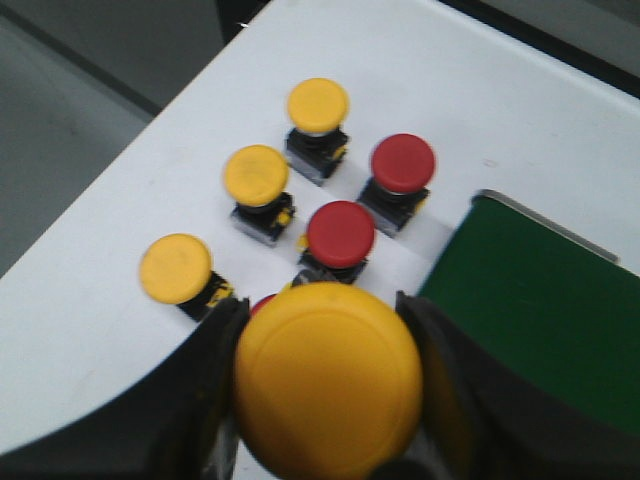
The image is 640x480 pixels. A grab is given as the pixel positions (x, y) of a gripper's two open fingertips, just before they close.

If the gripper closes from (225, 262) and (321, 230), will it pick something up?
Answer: No

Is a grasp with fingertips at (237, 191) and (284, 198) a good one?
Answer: No

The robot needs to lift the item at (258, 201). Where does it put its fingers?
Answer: [[213, 206], [307, 183]]

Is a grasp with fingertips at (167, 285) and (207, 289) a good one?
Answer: No

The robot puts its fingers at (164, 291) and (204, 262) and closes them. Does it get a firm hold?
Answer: No

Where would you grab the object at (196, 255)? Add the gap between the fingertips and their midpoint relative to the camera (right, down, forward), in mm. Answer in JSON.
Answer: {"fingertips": [[146, 319], [228, 246]], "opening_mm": 61, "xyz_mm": [-77, 37, 287]}

